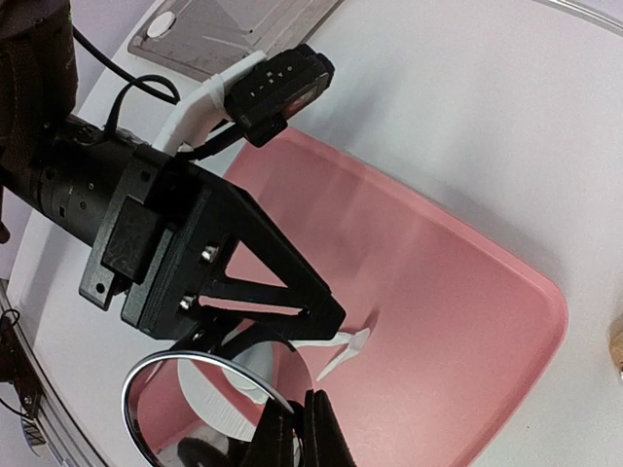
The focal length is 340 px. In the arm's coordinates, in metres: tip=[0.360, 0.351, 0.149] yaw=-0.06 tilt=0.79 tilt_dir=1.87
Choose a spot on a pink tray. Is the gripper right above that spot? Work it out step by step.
Pink tray: at (468, 321)
Spot straight below the gripper: (312, 401)
Error right in the picture: about 0.067 m
Error up in the picture: about 0.021 m
Picture right, in the arm's axes = (cos(yaw), sin(yaw)) = (cos(-0.06), sin(-0.06)) = (0.998, -0.060)
Picture up, in the arm's axes = (-sin(yaw), cos(yaw)) = (0.060, 0.998)
Move = error right * picture right + error up * picture up = 0.067 * (0.998, -0.060) + 0.021 * (0.060, 0.998) = (0.068, 0.017) m
New position = tip + move = (0.360, 0.351) + (0.068, 0.017) = (0.428, 0.368) m
Length of the move = sqrt(0.068^2 + 0.017^2) = 0.070 m
Lined up (within 0.02 m)? 0.070 >= 0.02, so no
